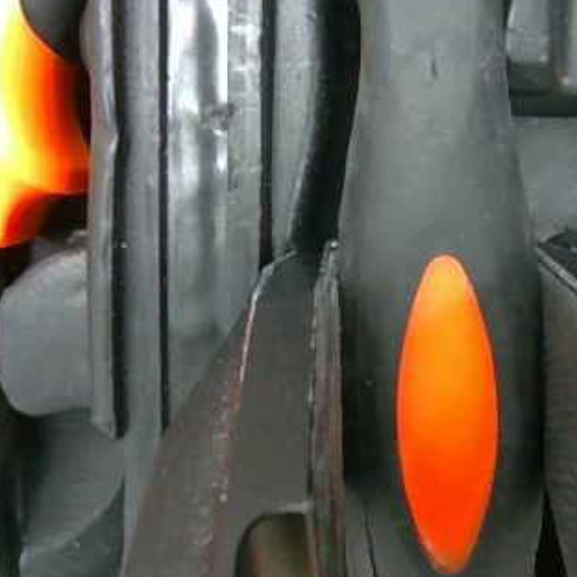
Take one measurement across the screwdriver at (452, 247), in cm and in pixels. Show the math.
Physical size: about 2.4 cm
Endpoints: (336, 252), (534, 244)
Apparent size = sqrt((534 - 336)^2 + (252 - 244)^2) = 198 px
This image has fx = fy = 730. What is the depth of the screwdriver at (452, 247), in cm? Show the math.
Depth = focal length * physical size / apparent size = 730 * 2.4 / 198 = 8.8 cm
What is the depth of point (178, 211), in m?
0.095
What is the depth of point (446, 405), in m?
0.081
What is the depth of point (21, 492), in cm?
12.7
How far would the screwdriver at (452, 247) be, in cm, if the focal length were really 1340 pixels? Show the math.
Depth = focal length * physical size / apparent size = 1340 * 2.4 / 198 = 16.2 cm
